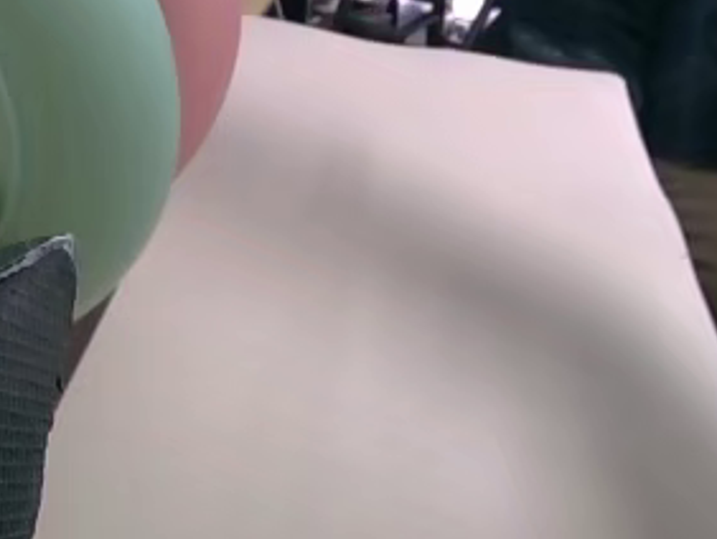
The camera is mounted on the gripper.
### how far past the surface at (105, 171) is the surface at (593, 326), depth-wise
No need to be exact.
0.16 m.

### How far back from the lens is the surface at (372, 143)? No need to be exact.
0.55 m.

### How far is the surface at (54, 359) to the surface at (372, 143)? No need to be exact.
0.46 m.

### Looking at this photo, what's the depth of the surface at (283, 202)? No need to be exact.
0.47 m.

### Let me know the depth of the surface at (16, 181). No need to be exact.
0.26 m.

